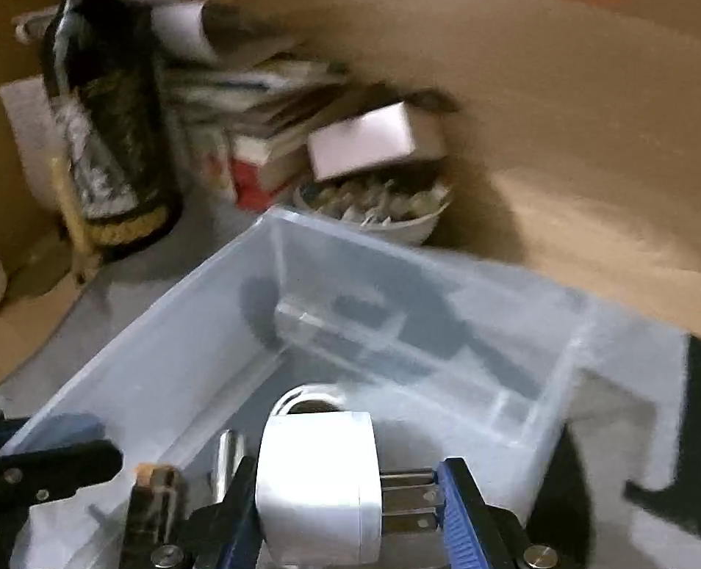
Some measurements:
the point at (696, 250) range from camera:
259 millimeters
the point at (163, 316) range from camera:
181 millimeters
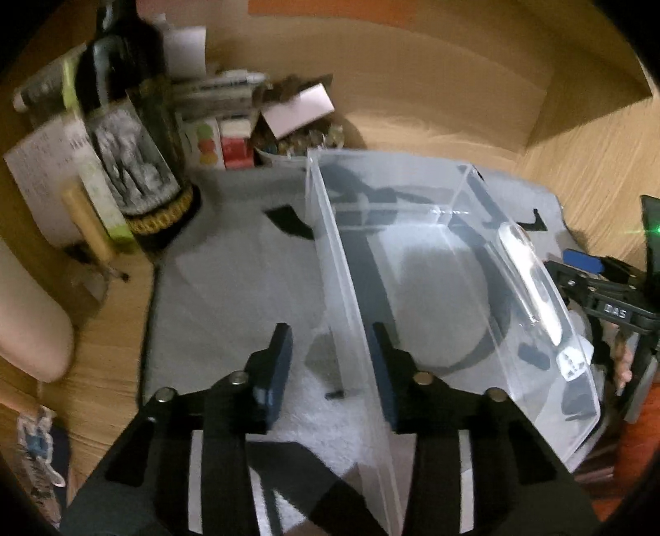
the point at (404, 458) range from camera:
126 millimeters
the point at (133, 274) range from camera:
195 millimeters
